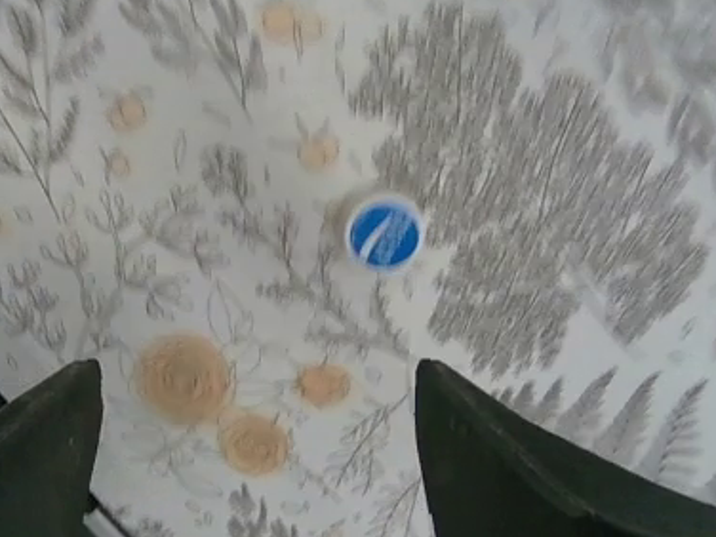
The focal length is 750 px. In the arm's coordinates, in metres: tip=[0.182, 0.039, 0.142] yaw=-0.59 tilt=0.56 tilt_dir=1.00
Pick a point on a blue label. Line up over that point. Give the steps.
Blue label: pixel (383, 235)
Where the gripper would land: (265, 218)
Error right in the image: about 0.042 m
Error up in the image: about -0.003 m
Image right, in the arm's axes = (cos(yaw), sin(yaw)) = (cos(-0.59), sin(-0.59)) = (0.831, -0.556)
Image up, in the arm's axes = (-sin(yaw), cos(yaw)) = (0.556, 0.831)
Move = error right * image right + error up * image up = 0.042 * (0.831, -0.556) + (-0.003) * (0.556, 0.831) = (0.033, -0.026) m
Goal = tip + move = (0.182, 0.039) + (0.033, -0.026) = (0.215, 0.013) m
Length of the move = sqrt(0.033^2 + (-0.026)^2) = 0.042 m
Lined up to begin with (within 0.02 m)? 0.042 >= 0.02, so no
